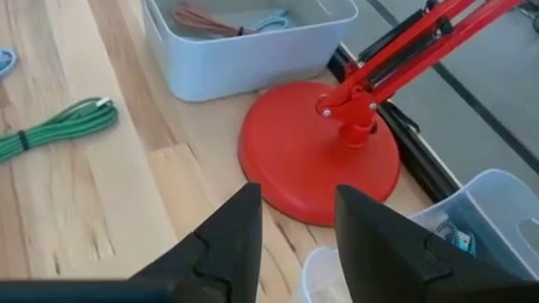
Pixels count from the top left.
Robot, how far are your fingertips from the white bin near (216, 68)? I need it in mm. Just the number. 257
